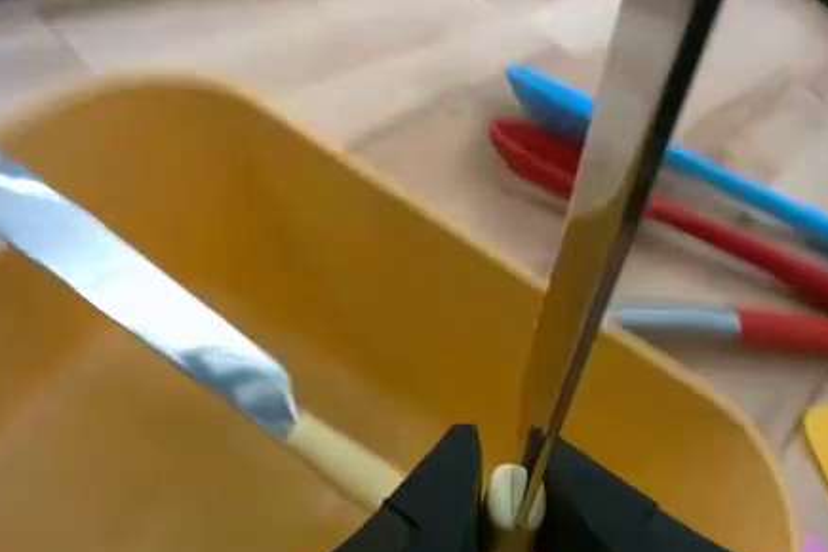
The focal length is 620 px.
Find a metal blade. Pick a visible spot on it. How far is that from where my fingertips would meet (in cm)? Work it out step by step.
Where the fingertips would meet: at (501, 453), depth ≈ 11.0 cm
Metal blade: at (48, 227), depth ≈ 13.6 cm
Forward = object depth - fingertip depth = 13.6 - 11.0 = 2.6 cm
Right of the fingertips ≈ -9.8 cm
Down from the fingertips ≈ -4.5 cm
Distance = √(forward² + right² + down²) = √(2.6² + (-9.8)² + (-4.5)²) = 11.1 cm
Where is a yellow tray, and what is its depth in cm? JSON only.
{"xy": [40, 463], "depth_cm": 17.7}
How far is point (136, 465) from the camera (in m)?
0.18
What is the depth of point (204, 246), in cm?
20.0
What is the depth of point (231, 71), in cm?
29.1
